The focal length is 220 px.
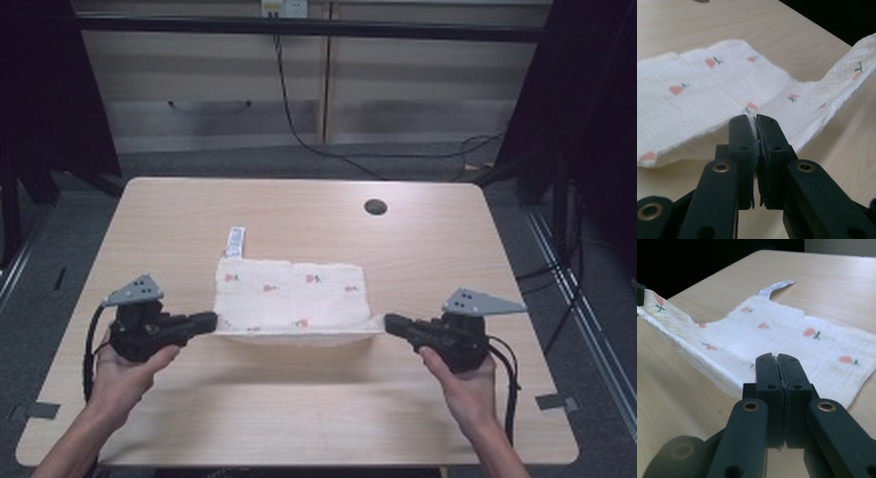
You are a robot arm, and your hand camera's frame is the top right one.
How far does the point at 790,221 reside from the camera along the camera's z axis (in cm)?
7.3

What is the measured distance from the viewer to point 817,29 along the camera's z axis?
0.561m

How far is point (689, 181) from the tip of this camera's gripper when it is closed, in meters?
0.113

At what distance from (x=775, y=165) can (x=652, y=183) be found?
0.149 m

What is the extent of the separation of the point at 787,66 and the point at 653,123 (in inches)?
10.13

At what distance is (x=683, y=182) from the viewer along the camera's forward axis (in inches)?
7.61

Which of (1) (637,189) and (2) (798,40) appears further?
(2) (798,40)

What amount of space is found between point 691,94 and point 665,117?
0.050 metres

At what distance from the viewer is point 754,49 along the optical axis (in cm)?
39.3

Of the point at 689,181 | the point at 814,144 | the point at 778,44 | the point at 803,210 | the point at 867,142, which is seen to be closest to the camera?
the point at 803,210

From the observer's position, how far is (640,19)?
333 mm

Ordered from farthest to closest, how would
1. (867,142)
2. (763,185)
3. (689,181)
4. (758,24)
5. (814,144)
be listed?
(758,24)
(867,142)
(814,144)
(689,181)
(763,185)

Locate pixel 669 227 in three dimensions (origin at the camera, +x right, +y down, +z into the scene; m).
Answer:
(-0.022, 0.027, 0.052)

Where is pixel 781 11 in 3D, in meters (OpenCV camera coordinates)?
(0.063, -0.276, 0.561)

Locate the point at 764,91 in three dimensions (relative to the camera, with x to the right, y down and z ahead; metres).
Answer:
(0.011, -0.040, 0.322)

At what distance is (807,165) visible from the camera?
0.244ft

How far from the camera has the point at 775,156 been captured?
78 millimetres

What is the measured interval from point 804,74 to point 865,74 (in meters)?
0.151

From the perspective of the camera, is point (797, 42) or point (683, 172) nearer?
point (683, 172)

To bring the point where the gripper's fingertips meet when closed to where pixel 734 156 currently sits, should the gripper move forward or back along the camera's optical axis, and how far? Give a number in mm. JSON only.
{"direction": "back", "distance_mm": 36}

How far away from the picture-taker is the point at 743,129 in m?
0.095

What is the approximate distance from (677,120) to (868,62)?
230mm

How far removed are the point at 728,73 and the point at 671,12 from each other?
0.592 feet

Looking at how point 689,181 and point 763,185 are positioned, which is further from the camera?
point 689,181

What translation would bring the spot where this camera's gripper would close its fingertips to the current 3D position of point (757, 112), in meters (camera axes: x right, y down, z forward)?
(0.004, -0.017, 0.175)

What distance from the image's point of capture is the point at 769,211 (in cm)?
20.7

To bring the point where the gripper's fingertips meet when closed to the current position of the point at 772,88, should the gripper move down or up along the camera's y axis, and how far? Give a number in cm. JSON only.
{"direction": "up", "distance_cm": 5.4}
